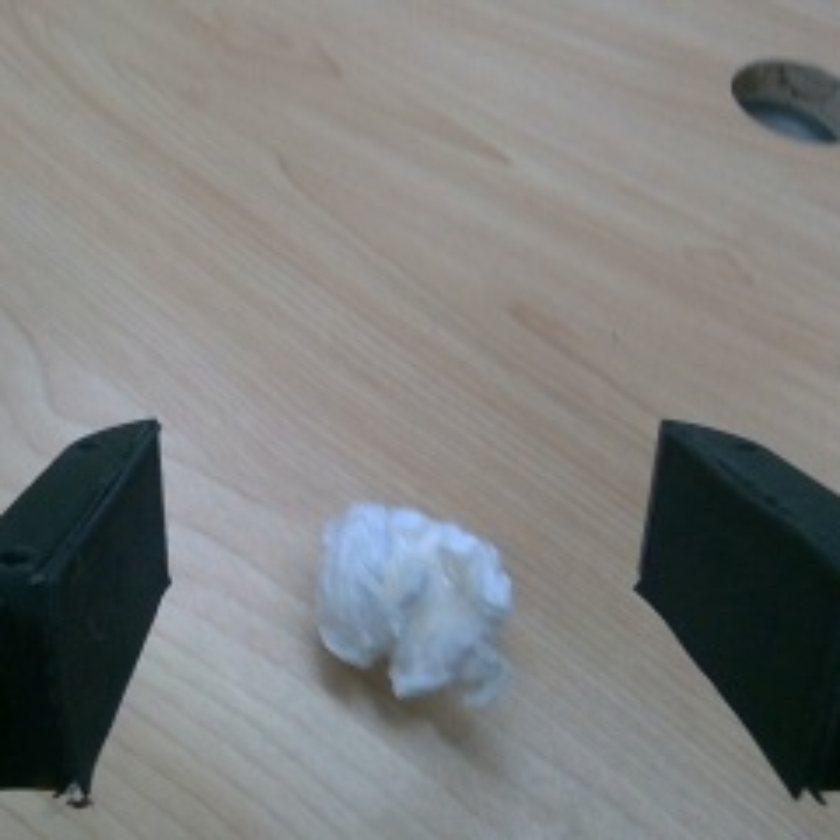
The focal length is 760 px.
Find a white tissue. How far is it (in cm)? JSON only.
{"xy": [411, 586], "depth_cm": 14.5}
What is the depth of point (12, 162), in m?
0.243
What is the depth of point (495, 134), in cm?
25.8
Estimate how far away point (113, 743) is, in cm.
15.4
